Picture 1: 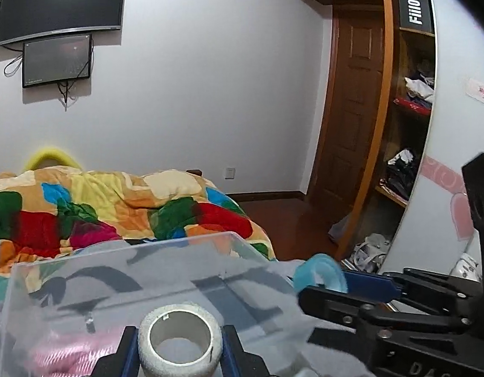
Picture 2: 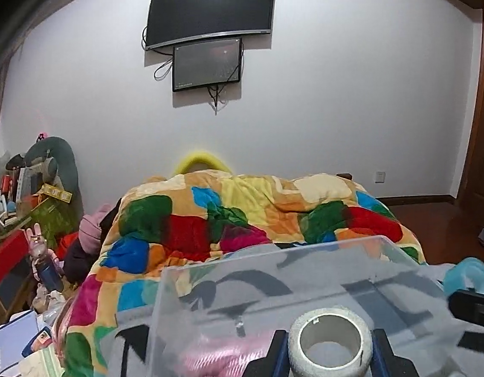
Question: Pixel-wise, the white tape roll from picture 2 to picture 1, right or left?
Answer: Left.

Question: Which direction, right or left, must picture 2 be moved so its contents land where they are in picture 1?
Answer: Left.

